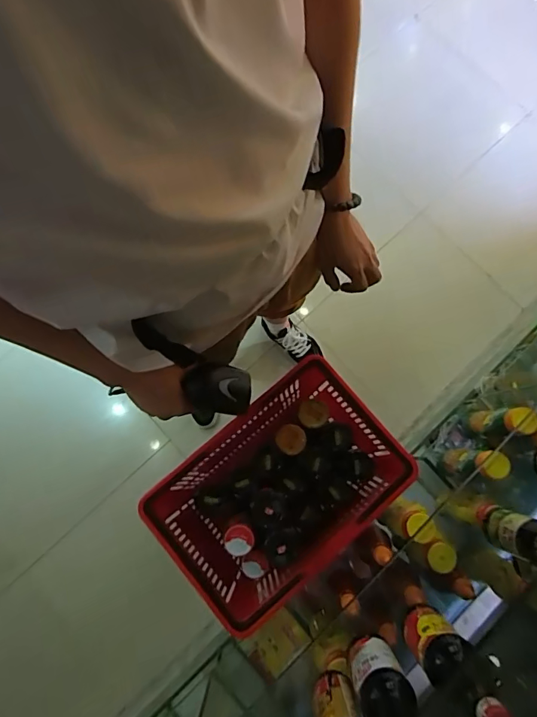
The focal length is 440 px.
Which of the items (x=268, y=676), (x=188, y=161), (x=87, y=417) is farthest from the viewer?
(x=87, y=417)

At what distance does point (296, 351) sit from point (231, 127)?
1.218m

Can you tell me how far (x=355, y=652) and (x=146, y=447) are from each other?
1677 mm

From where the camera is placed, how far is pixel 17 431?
180.7 cm

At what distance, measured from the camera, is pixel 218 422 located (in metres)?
1.515

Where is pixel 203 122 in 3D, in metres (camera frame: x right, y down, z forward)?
(-0.039, -0.142, 0.263)

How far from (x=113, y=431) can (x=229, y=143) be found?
1.997 m

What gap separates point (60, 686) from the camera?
156.7 centimetres

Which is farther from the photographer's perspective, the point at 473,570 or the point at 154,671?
the point at 154,671

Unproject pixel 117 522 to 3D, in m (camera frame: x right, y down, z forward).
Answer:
(-0.653, 0.708, 1.902)

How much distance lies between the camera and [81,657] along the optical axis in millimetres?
1585

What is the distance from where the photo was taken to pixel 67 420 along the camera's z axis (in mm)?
1973

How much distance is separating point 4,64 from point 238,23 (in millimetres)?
125

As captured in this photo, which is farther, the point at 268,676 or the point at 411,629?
the point at 268,676

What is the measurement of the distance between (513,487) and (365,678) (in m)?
0.830

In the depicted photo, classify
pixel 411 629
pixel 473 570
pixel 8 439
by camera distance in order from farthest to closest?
1. pixel 8 439
2. pixel 473 570
3. pixel 411 629

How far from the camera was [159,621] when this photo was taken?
5.646 feet

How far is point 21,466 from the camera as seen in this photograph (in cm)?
179.0

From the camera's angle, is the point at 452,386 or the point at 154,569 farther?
the point at 154,569

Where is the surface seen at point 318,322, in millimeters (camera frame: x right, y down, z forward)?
(182, -130, 1577)

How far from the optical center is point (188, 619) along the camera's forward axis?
5.776 feet

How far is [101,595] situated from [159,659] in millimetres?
327

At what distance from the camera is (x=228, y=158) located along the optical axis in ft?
1.018
